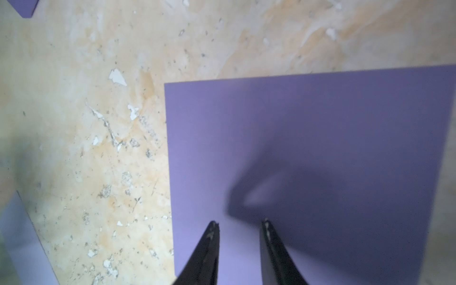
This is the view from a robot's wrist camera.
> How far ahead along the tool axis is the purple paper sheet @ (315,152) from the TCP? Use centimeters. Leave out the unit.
0.8
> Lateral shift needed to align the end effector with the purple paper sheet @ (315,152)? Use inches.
1.6 to the right
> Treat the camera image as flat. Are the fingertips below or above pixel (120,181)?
below
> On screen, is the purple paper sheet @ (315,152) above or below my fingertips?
above
